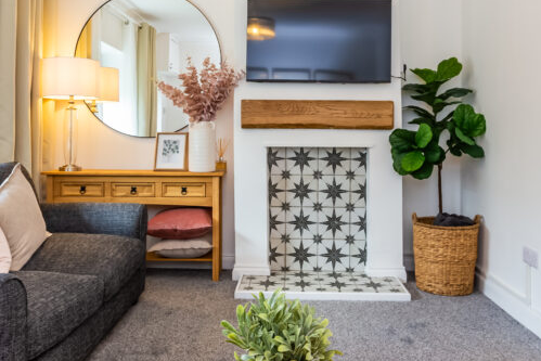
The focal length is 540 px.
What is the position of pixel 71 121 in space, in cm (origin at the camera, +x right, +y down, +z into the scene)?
(-142, -42, 382)

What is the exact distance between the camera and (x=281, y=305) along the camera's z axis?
3.69 ft

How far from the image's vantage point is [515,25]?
116 inches

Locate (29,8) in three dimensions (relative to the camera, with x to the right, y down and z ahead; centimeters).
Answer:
(-160, -114, 348)

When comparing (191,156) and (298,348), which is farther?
(191,156)

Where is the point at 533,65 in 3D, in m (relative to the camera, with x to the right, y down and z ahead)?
(1.37, -0.60, 2.75)

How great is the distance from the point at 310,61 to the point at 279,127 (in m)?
0.50

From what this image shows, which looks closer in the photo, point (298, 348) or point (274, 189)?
point (298, 348)

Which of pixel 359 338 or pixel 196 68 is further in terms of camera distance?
pixel 196 68

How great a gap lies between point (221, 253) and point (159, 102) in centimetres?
119

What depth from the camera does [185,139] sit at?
12.8 ft

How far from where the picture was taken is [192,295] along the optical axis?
3.41 metres

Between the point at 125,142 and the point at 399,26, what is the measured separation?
2176 millimetres

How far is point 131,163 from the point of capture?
4.03 metres

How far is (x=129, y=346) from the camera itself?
8.53ft

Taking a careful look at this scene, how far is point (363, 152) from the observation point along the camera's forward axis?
3.81 m

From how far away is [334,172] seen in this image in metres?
3.89

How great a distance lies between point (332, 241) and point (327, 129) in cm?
82

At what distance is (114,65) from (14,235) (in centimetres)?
182

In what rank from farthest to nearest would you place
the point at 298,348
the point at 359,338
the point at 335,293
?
the point at 335,293, the point at 359,338, the point at 298,348

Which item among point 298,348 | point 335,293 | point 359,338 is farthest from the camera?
point 335,293

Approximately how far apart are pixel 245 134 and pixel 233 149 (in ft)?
0.82

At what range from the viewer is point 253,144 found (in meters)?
3.71
